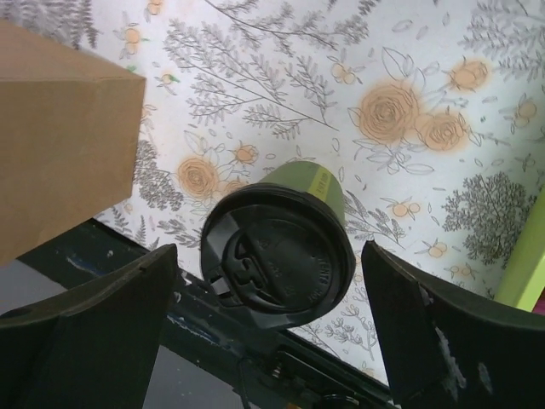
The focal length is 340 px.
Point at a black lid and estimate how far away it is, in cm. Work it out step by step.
Position in the image: (277, 257)
Endpoints: (241, 189), (308, 322)
Apparent span = sqrt((308 - 241)^2 + (322 - 189)^2) = 149 px
True span: about 8.5 cm
Depth = focal length * true span / apparent span = 340 * 8.5 / 149 = 19.4 cm
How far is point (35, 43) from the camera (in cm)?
24.7
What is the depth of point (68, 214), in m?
0.263
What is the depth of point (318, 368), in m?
0.363
